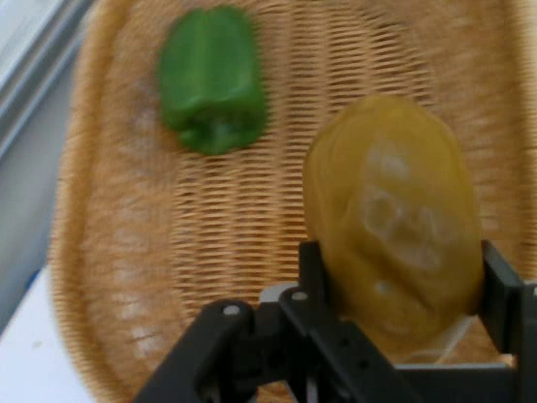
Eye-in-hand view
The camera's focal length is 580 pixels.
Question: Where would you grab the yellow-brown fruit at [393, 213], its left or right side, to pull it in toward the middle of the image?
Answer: left

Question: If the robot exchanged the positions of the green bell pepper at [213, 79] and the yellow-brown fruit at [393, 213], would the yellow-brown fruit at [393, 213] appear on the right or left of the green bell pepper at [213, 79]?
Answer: left

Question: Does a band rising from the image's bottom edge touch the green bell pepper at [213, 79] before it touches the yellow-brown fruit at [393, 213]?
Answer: no

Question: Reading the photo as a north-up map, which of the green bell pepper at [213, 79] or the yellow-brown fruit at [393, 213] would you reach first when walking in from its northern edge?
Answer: the green bell pepper

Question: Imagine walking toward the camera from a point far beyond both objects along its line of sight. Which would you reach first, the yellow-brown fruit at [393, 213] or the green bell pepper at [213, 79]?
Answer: the green bell pepper

